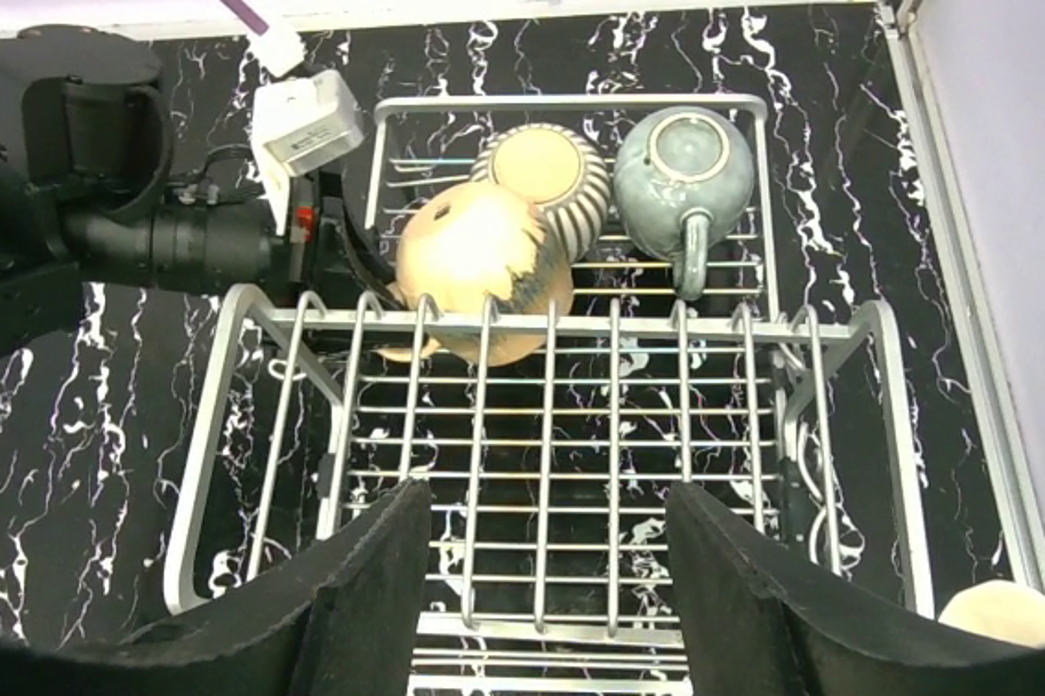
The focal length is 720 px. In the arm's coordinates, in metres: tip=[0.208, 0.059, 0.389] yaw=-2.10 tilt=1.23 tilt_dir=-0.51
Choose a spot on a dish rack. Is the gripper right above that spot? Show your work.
Dish rack: at (548, 398)
Spot straight below the gripper: (582, 620)
Offset right in the image ≈ -0.016 m
Offset up in the image ≈ 0.119 m
Image right, in the arm's axes = (cos(yaw), sin(yaw)) = (cos(-2.10), sin(-2.10)) = (-0.505, -0.863)
Image up, in the arm's axes = (-sin(yaw), cos(yaw)) = (0.863, -0.505)
Move = offset right × image right + offset up × image up = -0.016 × (-0.505, -0.863) + 0.119 × (0.863, -0.505) = (0.111, -0.046) m
Goal = tip + move = (0.208, 0.059) + (0.111, -0.046) = (0.319, 0.013) m
Distance to move = √(0.111² + (-0.046)²) = 0.120 m
Lined up (within 0.02 m)? 0.120 ≥ 0.02, so no
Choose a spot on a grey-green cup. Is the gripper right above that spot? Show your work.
Grey-green cup: at (686, 159)
Spot straight below the gripper: (582, 620)
Offset right in the image ≈ 0.075 m
Offset up in the image ≈ 0.282 m
Image right, in the arm's axes = (cos(yaw), sin(yaw)) = (cos(-2.10), sin(-2.10)) = (-0.505, -0.863)
Image up, in the arm's axes = (-sin(yaw), cos(yaw)) = (0.863, -0.505)
Move = offset right × image right + offset up × image up = 0.075 × (-0.505, -0.863) + 0.282 × (0.863, -0.505) = (0.205, -0.207) m
Goal = tip + move = (0.208, 0.059) + (0.205, -0.207) = (0.413, -0.148) m
Distance to move = √(0.205² + (-0.207)²) = 0.291 m
Lined up (within 0.02 m)? 0.291 ≥ 0.02, so no
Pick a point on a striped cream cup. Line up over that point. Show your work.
Striped cream cup: at (544, 168)
Spot straight below the gripper: (582, 620)
Offset right in the image ≈ -0.019 m
Offset up in the image ≈ 0.283 m
Image right, in the arm's axes = (cos(yaw), sin(yaw)) = (cos(-2.10), sin(-2.10)) = (-0.505, -0.863)
Image up, in the arm's axes = (-sin(yaw), cos(yaw)) = (0.863, -0.505)
Move = offset right × image right + offset up × image up = -0.019 × (-0.505, -0.863) + 0.283 × (0.863, -0.505) = (0.254, -0.127) m
Goal = tip + move = (0.208, 0.059) + (0.254, -0.127) = (0.462, -0.068) m
Distance to move = √(0.254² + (-0.127)²) = 0.284 m
Lined up before the move (within 0.02 m)? 0.284 ≥ 0.02, so no
